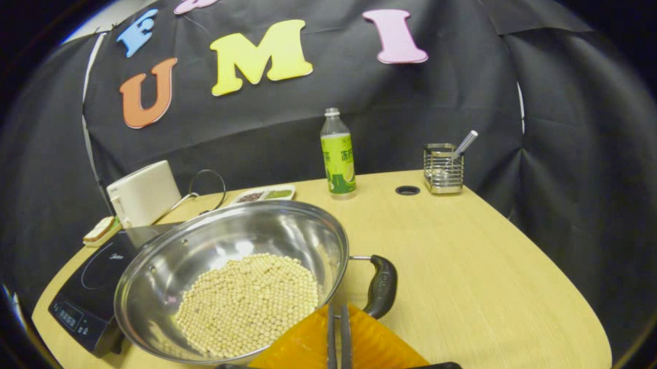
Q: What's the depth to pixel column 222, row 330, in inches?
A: Looks like 6.9 inches.
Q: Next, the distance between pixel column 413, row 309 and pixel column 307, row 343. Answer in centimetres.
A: roughly 14.8 centimetres
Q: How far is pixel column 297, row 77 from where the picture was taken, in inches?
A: I'd say 27.2 inches.
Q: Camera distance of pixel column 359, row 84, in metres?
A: Estimated at 0.675 metres.
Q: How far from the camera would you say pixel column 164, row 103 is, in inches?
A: It's 26.6 inches away.
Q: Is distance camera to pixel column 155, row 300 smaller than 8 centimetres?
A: No.
